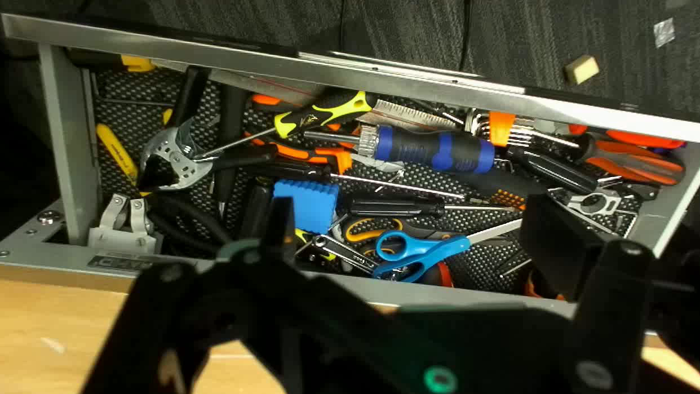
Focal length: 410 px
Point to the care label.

not visible

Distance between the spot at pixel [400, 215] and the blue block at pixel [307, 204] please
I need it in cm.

~10.7 centimetres

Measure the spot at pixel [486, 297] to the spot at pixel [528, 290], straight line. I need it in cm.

~7.2 centimetres

